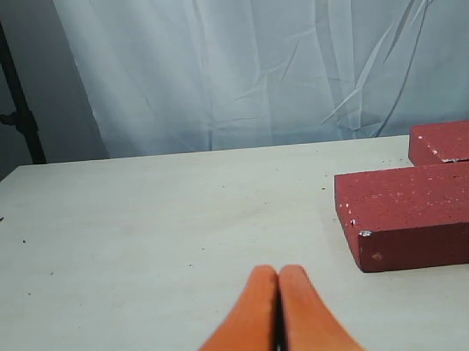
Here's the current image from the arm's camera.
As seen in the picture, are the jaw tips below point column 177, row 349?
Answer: No
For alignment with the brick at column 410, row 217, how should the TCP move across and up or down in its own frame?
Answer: Right 0.125 meters; down 0.093 meters
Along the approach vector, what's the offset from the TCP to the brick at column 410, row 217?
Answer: 0.256 meters
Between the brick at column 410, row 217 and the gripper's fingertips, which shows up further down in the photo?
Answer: The gripper's fingertips
